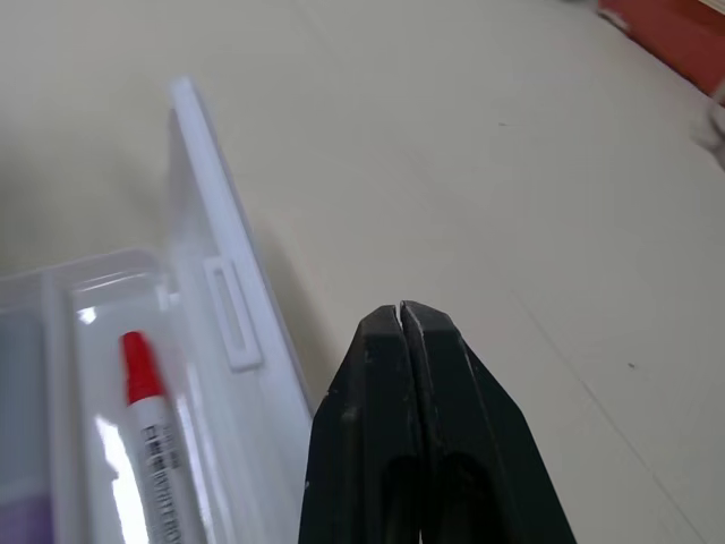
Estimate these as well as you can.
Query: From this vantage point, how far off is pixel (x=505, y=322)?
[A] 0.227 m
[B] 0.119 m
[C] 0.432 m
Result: [A]
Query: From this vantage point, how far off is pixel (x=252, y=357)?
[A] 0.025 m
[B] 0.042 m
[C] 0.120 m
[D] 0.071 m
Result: [C]
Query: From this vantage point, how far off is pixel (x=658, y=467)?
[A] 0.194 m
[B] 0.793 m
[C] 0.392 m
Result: [A]
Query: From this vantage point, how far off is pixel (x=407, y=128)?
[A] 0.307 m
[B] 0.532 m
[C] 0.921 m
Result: [A]
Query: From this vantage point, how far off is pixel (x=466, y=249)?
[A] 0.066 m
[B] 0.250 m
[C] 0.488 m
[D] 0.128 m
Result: [B]
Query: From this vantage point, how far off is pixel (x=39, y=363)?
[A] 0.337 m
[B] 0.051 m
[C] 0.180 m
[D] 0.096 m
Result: [C]
